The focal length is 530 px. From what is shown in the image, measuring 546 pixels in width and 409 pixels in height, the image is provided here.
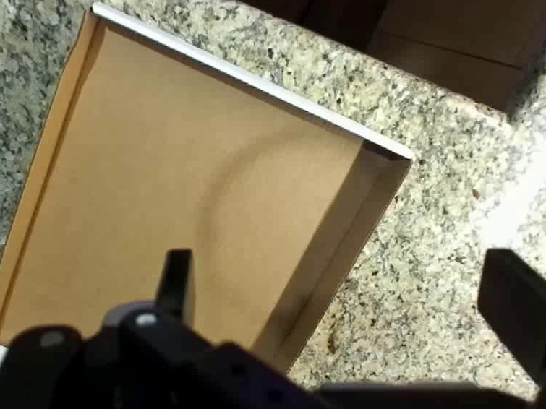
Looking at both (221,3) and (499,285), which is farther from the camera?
(221,3)

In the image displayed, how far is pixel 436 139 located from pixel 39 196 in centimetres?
41.0

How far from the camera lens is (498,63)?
64.8 cm

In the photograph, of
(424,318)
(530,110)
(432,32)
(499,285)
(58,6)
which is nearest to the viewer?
(499,285)

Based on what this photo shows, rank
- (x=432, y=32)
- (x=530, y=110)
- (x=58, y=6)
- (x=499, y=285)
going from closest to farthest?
(x=499, y=285)
(x=58, y=6)
(x=530, y=110)
(x=432, y=32)

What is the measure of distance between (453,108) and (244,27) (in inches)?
8.71

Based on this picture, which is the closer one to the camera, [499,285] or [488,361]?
[499,285]

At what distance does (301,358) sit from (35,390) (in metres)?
0.565

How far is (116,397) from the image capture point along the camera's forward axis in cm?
11.1

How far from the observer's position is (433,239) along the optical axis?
590 millimetres

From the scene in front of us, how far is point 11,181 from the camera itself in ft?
1.742

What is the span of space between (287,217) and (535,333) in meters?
0.437

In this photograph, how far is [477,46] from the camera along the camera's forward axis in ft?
2.389

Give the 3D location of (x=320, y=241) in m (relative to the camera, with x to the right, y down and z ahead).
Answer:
(0.051, 0.041, 0.583)

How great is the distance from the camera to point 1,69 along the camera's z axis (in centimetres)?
49.1

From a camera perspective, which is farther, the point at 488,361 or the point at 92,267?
the point at 488,361

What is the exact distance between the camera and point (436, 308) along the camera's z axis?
620 mm

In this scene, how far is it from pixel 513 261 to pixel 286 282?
454mm

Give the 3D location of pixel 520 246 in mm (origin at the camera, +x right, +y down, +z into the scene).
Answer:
(271, 46, 600)

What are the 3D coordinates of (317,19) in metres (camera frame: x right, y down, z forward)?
(0.114, -0.478, 1.399)

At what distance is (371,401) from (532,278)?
0.229ft

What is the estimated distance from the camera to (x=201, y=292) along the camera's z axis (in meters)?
0.591

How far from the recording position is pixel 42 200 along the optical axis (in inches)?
21.27
